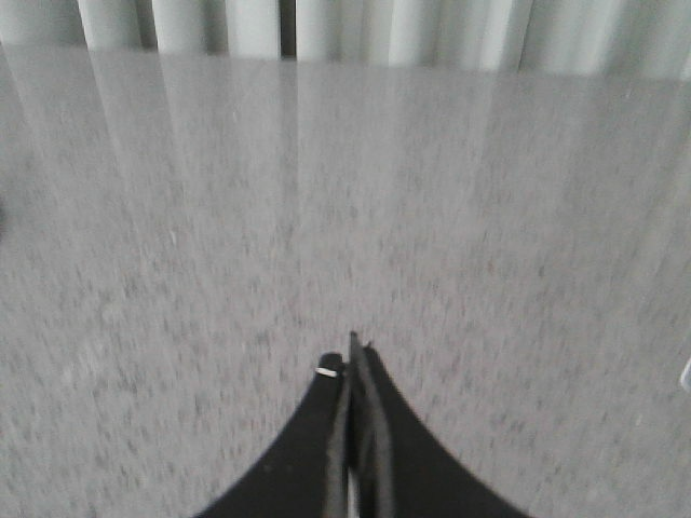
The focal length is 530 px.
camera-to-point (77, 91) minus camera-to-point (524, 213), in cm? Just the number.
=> 16.3
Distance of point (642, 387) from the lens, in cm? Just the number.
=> 24.3
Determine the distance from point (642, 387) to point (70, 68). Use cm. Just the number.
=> 61.4
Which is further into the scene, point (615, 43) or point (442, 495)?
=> point (615, 43)
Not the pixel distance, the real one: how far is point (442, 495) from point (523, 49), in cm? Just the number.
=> 69.7
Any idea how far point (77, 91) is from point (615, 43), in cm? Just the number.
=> 60.7
